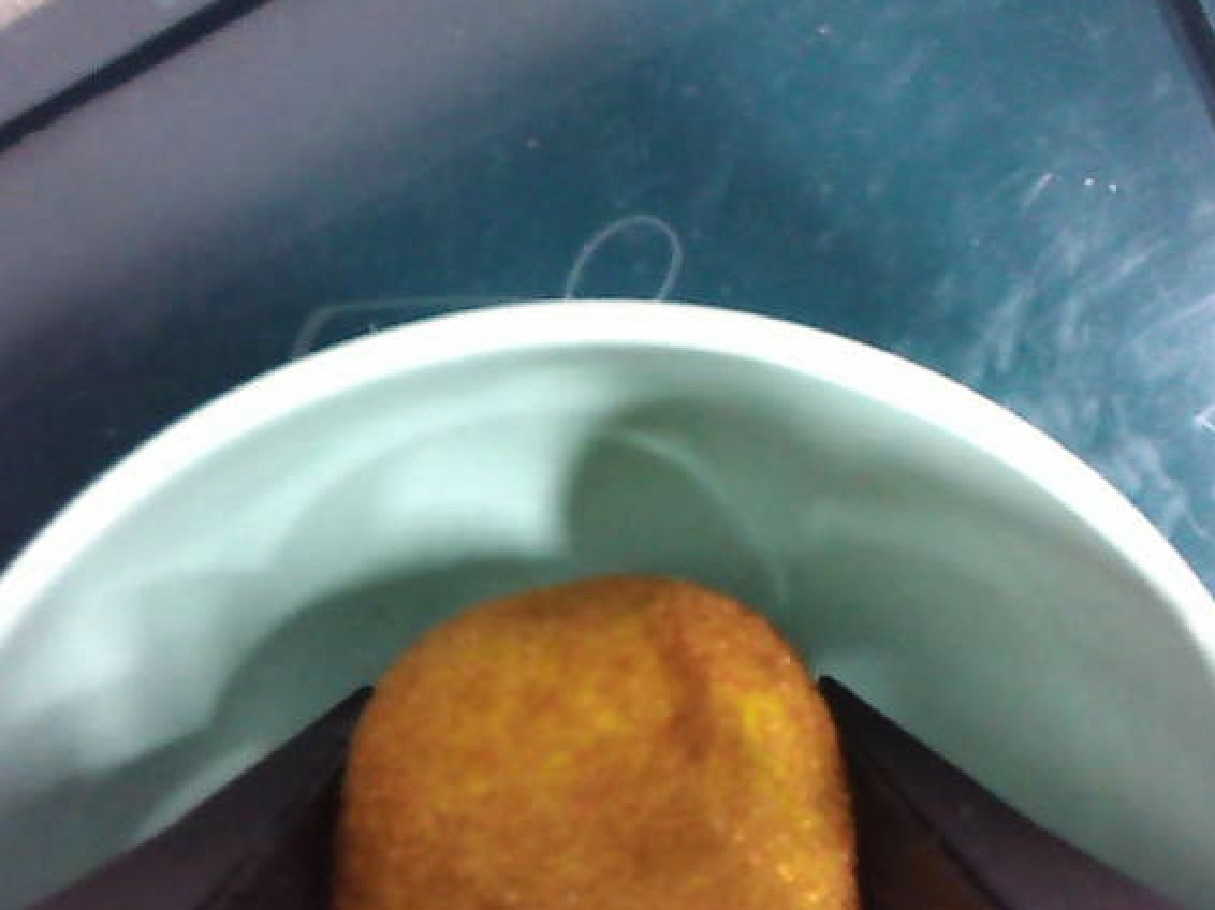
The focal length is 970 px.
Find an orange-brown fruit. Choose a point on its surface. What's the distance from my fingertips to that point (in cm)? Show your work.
Where the fingertips would meet: pixel (608, 711), depth ≈ 12.3 cm
Orange-brown fruit: pixel (595, 799), depth ≈ 8.8 cm
Ahead = object depth - fingertip depth = 8.8 - 12.3 = -3.5 cm
Right of the fingertips ≈ -0.1 cm
Down from the fingertips ≈ 0.0 cm
Total distance = √(ahead² + right² + down²) = √((-3.5)² + (-0.1)² + 0.0²) = 3.5 cm
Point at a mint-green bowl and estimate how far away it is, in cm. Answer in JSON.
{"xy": [434, 456], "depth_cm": 11.7}
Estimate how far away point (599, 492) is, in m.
0.130
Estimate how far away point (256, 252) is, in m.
0.131
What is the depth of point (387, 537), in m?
0.123
